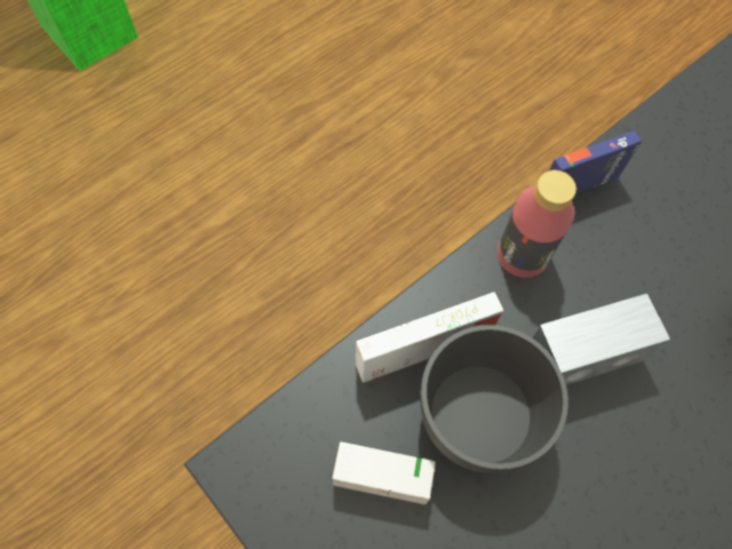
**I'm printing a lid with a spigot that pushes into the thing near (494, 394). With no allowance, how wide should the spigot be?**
105 millimetres.

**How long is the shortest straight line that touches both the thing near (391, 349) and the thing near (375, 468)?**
61 millimetres.

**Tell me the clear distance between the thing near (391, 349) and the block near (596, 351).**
33 millimetres.

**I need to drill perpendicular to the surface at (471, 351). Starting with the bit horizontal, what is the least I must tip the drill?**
13 degrees.

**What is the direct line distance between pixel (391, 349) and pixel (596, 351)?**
166 millimetres.

